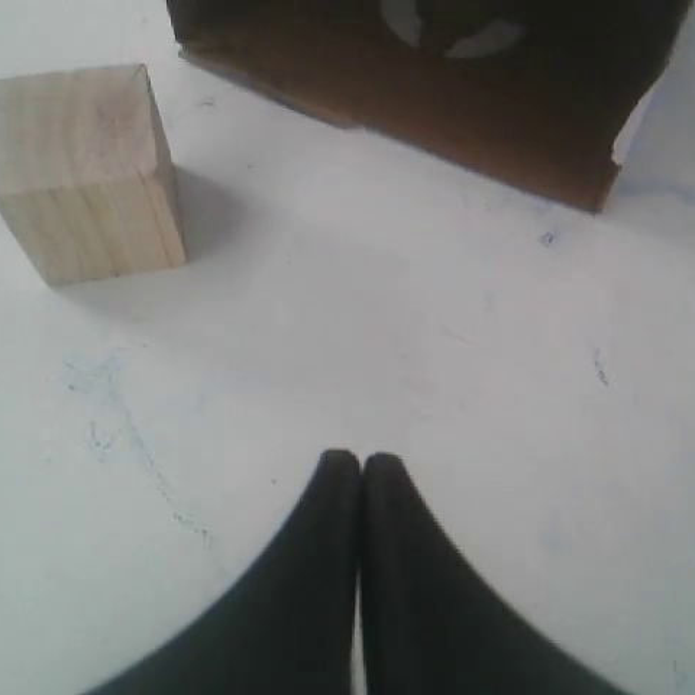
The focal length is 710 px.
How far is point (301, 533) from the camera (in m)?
0.088
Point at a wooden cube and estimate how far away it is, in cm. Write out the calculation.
Pixel: (86, 173)
Edges: (65, 70), (97, 278)
Size in pixels = sqrt((97 - 65)^2 + (278 - 70)^2) = 210 px
True size ≈ 8.4 cm
Distance from the camera = focal length * true size / size in pixels = 710 * 8.4 / 210 = 28.4 cm
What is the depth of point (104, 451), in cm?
27.6
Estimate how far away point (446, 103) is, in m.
0.369
